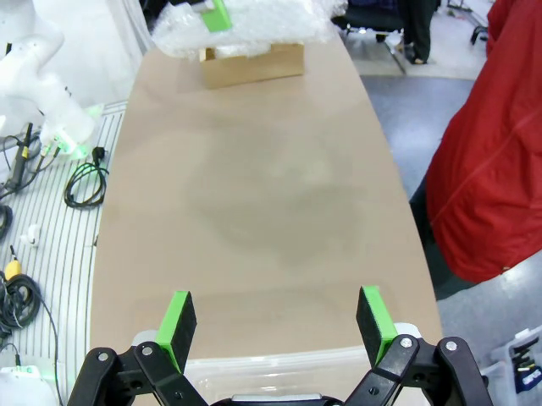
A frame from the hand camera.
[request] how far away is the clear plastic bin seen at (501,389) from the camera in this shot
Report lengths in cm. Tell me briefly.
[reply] Roughly 95.3 centimeters from the viewpoint.
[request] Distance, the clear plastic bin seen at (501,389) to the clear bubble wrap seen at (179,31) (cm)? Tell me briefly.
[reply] Roughly 168.2 centimeters.
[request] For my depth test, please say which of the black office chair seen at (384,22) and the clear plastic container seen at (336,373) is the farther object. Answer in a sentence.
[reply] The farther one is the black office chair.
